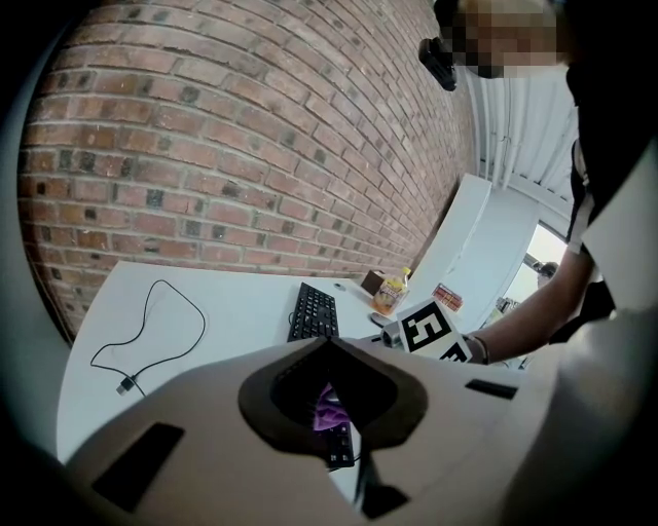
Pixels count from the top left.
Tell me the distance from the camera to the keyboard located at x=313, y=311. (Unit: centimeters) 39.6 centimetres
Measure the keyboard located at x=313, y=311 to the spot at x=307, y=121, straight line. (Unit: centimeters) 51.0 centimetres
I want to know how far the spot at x=244, y=282 is from the spot at x=392, y=135. (Unit: centimeters) 76.1 centimetres
Report the point-to-point distance between the spot at x=262, y=334 and the spot at x=471, y=288. (Unit: centimeters) 244.8 centimetres
Would the spot at x=242, y=292 be farther from the viewpoint than the spot at x=241, y=272? Yes or no? no
How far does the camera sit from the spot at x=471, y=288 (centimeters)? 162.6 centimetres
Is the spot at x=392, y=135 less than 100 centimetres from the camera? Yes or no? yes
What's the distance between the spot at x=242, y=292 and the spot at x=241, y=272 (centimeters)? 9.7 centimetres
